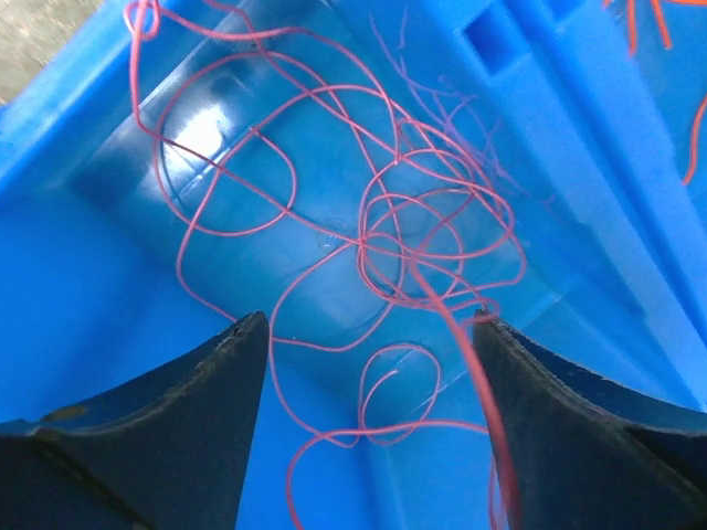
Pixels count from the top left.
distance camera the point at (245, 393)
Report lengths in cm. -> 12.5cm
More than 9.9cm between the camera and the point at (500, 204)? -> yes
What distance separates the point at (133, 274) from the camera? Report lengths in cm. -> 19.3cm
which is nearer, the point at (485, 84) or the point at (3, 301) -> the point at (485, 84)
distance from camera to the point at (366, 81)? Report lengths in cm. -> 19.3cm
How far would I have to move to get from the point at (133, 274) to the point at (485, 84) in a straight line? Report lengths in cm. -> 15.6cm
